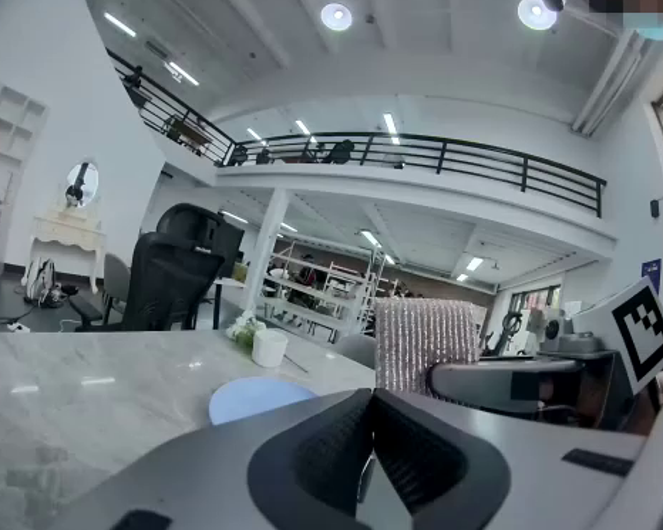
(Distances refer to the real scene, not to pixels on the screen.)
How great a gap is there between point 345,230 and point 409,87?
136.39 inches

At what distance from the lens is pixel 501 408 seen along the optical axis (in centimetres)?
9.2

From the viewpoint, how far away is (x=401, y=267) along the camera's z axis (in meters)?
5.811

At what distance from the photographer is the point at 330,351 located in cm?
89.1

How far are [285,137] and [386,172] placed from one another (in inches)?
110.65

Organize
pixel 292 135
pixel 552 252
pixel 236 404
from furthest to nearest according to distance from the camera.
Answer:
pixel 292 135 > pixel 552 252 > pixel 236 404

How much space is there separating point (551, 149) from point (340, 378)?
446.5 cm

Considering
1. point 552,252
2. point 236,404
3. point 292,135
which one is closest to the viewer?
point 236,404

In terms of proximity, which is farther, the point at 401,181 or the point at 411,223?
the point at 411,223

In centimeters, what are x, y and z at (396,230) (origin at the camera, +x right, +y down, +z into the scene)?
(139.7, -76.6, 453.6)

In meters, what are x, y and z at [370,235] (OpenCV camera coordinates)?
(0.886, -0.696, 4.869)

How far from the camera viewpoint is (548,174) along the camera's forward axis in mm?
2155

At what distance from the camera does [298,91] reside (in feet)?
12.345

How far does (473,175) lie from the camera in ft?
8.828

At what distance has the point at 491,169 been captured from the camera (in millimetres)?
2600

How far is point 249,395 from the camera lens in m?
0.431

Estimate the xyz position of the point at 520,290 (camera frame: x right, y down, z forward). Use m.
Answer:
(4.624, 0.560, 4.054)

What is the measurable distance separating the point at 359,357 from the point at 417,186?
8.414 feet

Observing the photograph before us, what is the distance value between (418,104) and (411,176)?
5.441 feet

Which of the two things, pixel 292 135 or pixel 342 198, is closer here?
pixel 342 198

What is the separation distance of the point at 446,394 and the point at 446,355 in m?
0.030

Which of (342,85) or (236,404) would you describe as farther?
(342,85)

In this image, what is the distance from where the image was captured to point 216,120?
4.737 m
